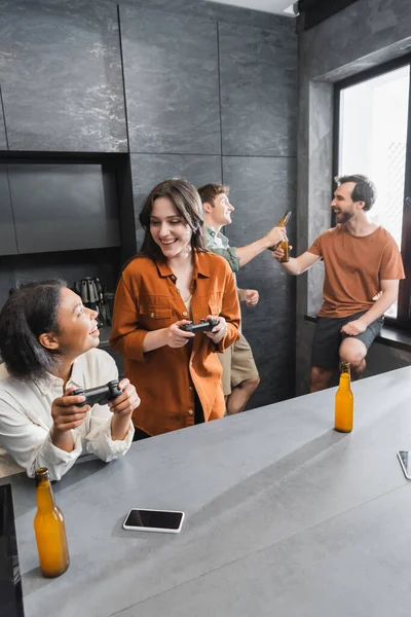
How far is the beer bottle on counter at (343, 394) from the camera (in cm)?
143.2
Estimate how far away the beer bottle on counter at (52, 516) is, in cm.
92.8
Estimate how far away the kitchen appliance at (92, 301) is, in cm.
323.4
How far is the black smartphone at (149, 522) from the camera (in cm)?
106.2
